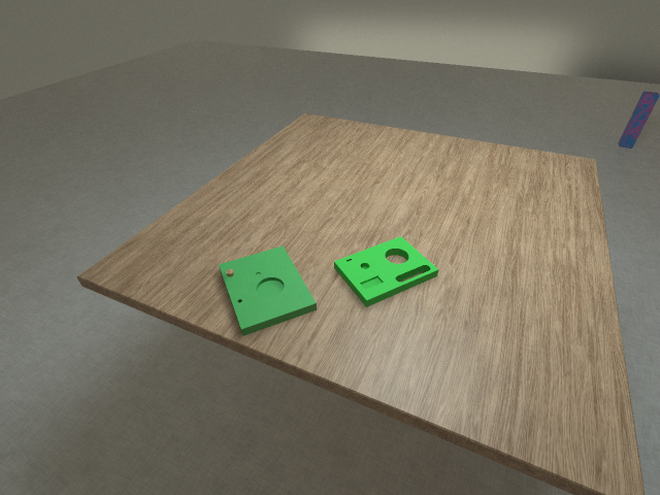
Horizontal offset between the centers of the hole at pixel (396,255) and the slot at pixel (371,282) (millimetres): 96
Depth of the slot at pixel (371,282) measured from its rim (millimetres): 6
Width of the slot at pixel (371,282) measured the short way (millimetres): 20
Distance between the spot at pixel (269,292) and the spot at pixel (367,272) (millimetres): 192
